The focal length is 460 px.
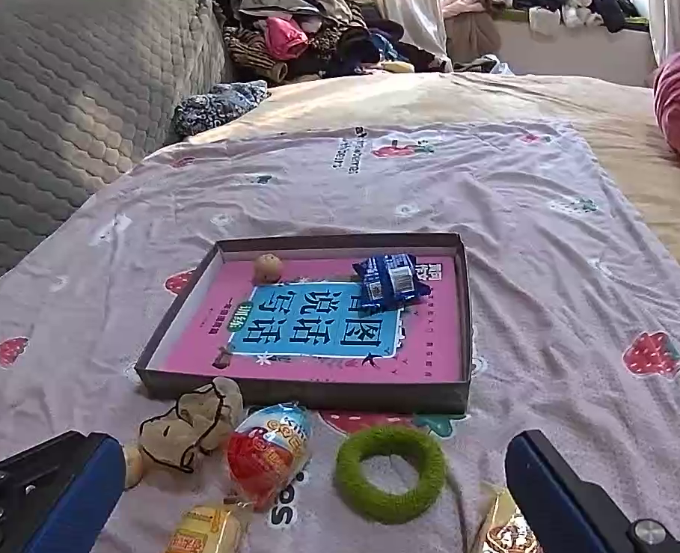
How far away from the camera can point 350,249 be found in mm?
549

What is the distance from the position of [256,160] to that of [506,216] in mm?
508

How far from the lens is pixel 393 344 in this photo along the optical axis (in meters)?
0.424

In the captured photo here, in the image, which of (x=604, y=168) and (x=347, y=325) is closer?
(x=347, y=325)

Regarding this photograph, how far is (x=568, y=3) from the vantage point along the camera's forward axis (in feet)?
7.154

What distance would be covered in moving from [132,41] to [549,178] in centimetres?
118.9

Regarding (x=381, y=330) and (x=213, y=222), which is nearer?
(x=381, y=330)

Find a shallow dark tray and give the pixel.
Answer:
(461, 319)

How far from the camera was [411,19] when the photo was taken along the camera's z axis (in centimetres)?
217.8

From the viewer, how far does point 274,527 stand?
27.8 cm

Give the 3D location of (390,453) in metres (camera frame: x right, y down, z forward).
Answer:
(0.038, 0.131, 0.321)

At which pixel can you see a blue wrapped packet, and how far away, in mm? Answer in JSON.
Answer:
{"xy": [389, 281], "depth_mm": 464}

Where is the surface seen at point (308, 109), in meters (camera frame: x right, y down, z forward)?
(-0.088, -0.488, 1.280)

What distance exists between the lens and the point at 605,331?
389 millimetres

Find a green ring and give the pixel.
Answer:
(390, 474)

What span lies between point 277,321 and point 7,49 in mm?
886

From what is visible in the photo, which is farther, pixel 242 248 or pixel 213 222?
pixel 213 222

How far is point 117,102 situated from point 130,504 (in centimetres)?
110.0

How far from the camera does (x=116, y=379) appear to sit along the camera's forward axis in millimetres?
427

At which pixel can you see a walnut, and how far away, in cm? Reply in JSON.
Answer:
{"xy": [269, 268], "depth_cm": 52.6}

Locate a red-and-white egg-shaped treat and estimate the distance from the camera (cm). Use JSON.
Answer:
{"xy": [269, 453], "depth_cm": 28.7}

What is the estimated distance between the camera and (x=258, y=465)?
284 mm
